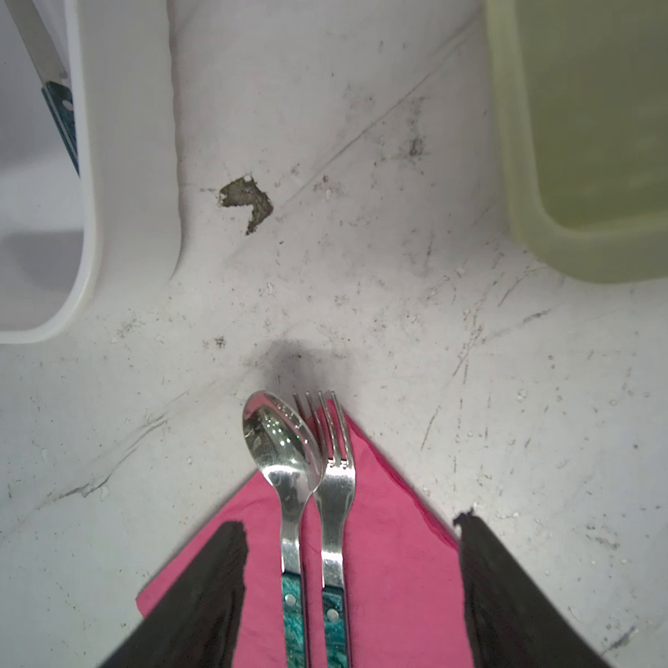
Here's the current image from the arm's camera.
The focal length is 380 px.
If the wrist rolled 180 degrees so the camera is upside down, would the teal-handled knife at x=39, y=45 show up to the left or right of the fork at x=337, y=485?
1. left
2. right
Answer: 2
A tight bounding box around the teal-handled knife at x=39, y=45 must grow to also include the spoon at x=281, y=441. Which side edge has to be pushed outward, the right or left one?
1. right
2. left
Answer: 1
